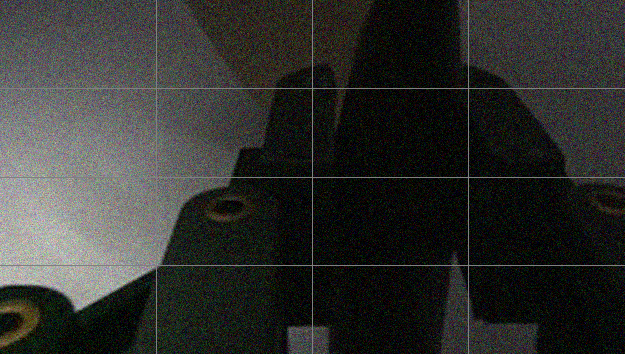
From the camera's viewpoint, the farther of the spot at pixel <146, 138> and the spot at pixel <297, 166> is the spot at pixel <146, 138>.
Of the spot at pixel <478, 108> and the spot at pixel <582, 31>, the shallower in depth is the spot at pixel <478, 108>.
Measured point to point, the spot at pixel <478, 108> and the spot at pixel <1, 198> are 12.4 inches apart.
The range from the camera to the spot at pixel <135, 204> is 11.8 inches.
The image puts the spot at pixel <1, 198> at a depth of 13.3 inches.
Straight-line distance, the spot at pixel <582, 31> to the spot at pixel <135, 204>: 8.9 inches.
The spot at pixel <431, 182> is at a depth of 3.4 inches.
